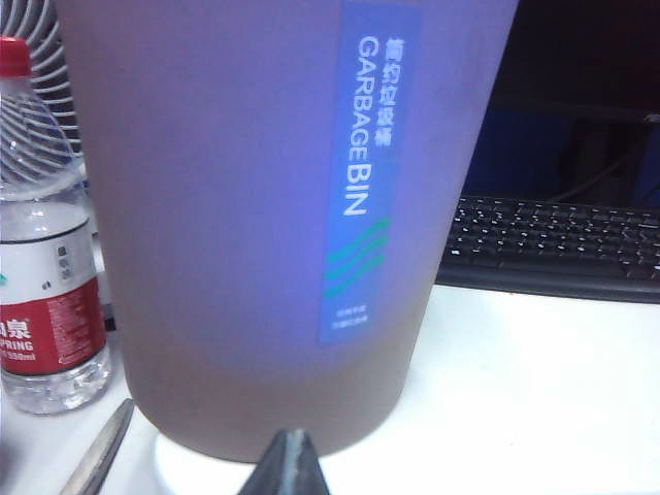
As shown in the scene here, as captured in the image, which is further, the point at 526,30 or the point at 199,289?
the point at 526,30

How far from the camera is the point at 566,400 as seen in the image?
0.29 metres

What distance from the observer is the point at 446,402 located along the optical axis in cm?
27.6

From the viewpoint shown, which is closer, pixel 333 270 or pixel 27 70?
pixel 333 270

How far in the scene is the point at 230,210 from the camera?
157 mm

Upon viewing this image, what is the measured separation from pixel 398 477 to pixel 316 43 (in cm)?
19.6

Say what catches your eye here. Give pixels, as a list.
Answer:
- water bottle (46, 238)

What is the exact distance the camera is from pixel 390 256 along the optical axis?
0.610ft

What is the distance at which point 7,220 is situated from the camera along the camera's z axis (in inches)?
9.34

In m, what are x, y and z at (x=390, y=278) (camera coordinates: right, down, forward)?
(0.021, 0.012, 0.193)

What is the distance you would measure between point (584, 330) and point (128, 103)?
0.35m

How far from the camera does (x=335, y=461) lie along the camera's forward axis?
0.23 meters

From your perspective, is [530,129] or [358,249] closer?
[358,249]

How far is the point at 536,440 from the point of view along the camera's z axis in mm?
257

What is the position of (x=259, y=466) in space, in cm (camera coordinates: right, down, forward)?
(-1.4, 3.8, 8.2)

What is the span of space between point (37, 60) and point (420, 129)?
29.7 centimetres

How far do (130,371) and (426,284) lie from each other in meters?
0.15

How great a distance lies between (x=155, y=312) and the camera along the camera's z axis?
19.0 centimetres
